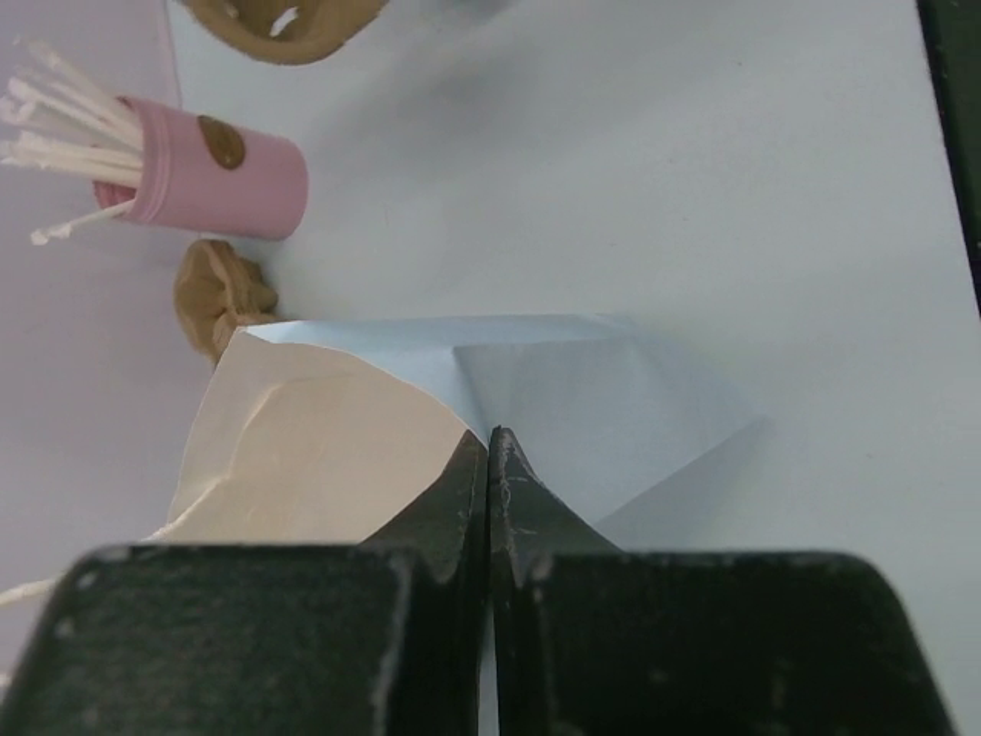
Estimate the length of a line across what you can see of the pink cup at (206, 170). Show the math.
Actual size ≈ 9.7 cm
Endpoints: (190, 228), (220, 123)
Size in pixels = sqrt((220 - 190)^2 + (228 - 123)^2) = 109 px
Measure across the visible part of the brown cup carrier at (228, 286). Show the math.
Actual size ≈ 10.1 cm
Endpoints: (180, 319), (257, 267)
Size in pixels = sqrt((257 - 180)^2 + (319 - 267)^2) = 93 px
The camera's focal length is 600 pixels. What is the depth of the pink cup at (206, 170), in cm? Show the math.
Distance = focal length * actual size / size in pixels = 600 * 9.7 / 109 = 53.4 cm
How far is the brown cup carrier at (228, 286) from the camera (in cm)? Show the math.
Distance = focal length * actual size / size in pixels = 600 * 10.1 / 93 = 65.2 cm
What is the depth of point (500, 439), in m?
0.134
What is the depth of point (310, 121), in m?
0.585
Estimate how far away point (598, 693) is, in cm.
3.0
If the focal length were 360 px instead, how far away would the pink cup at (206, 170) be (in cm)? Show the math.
Distance = focal length * actual size / size in pixels = 360 * 9.7 / 109 = 32.0 cm
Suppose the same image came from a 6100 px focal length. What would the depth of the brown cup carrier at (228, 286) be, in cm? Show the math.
Distance = focal length * actual size / size in pixels = 6100 * 10.1 / 93 = 662.5 cm
